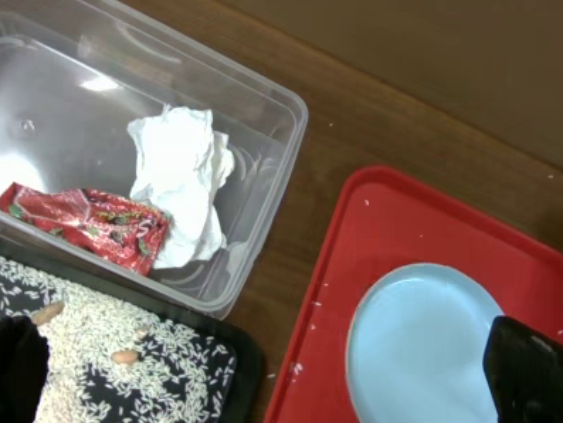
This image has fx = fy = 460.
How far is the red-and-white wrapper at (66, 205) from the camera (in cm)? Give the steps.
Physical span: about 13.7 cm
Endpoints: (14, 183), (162, 248)
Apparent span = sqrt((162 - 14)^2 + (248 - 183)^2) = 162 px
Distance = focal length * physical span / apparent span = 460 * 13.7 / 162 = 38.9 cm
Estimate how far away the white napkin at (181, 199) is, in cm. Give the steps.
Physical span: about 13.8 cm
Endpoints: (179, 106), (183, 265)
Apparent span = sqrt((183 - 179)^2 + (265 - 106)^2) = 159 px
Distance = focal length * physical span / apparent span = 460 * 13.8 / 159 = 39.9 cm
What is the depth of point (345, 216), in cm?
46.3
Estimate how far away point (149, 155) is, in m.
0.40
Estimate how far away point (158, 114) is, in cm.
44.9
